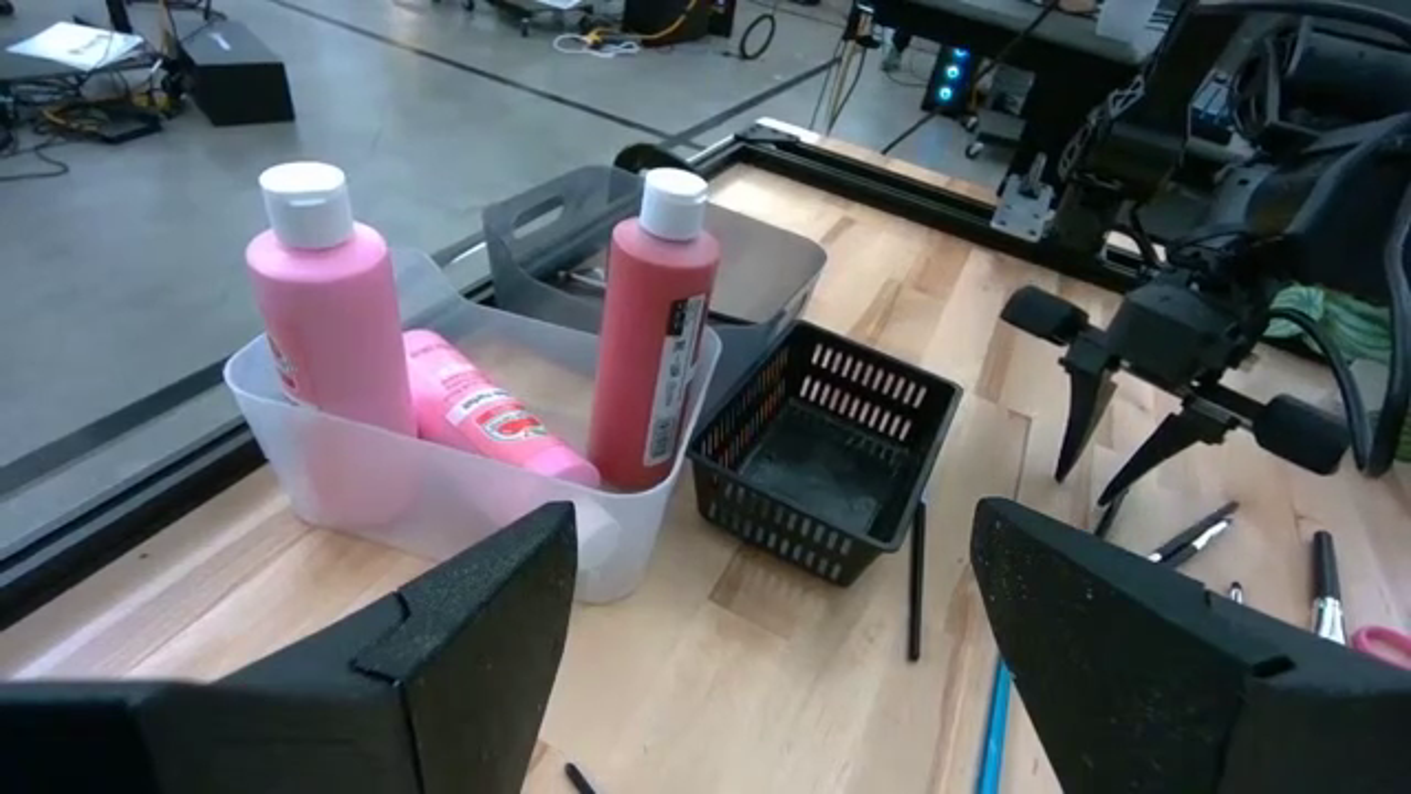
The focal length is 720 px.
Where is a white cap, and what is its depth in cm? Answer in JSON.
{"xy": [305, 186], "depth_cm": 24.9}
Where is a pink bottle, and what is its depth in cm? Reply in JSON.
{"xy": [664, 254], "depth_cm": 30.7}
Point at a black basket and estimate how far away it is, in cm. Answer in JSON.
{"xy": [816, 448], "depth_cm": 44.4}
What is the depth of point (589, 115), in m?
3.343
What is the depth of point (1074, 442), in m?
0.435
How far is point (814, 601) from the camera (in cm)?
35.1
